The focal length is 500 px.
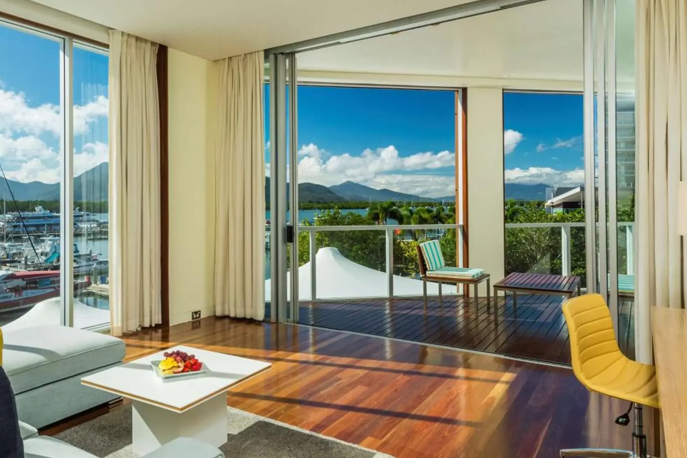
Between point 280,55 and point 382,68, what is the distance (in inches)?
67.1

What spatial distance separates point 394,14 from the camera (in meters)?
4.12

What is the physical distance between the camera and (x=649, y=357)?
336 cm

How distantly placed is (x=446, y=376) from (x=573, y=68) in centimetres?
456

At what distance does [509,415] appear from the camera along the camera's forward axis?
296cm

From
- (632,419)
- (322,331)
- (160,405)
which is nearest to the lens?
(160,405)

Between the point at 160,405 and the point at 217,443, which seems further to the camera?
the point at 217,443

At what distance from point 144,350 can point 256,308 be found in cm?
138

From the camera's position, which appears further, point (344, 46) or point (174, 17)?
point (344, 46)

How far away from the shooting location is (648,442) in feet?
8.94

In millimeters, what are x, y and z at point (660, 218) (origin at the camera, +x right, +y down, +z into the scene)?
(1930, -76, 3333)

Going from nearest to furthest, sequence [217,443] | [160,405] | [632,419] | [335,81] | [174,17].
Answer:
1. [160,405]
2. [217,443]
3. [632,419]
4. [174,17]
5. [335,81]

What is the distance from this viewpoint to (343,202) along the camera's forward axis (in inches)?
306

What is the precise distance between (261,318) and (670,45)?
12.9ft

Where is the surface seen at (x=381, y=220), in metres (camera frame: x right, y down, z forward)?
(0.54, -0.13, 7.68)

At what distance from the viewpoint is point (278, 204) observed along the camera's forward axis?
514 centimetres

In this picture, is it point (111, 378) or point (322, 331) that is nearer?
point (111, 378)

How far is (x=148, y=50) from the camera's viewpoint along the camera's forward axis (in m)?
4.44

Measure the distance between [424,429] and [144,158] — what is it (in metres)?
3.29

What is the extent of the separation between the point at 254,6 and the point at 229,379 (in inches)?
112

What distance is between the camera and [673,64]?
3.29 meters

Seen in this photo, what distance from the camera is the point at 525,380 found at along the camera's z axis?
3541mm

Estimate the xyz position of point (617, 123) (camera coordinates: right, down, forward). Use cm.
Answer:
(180, -71, 355)
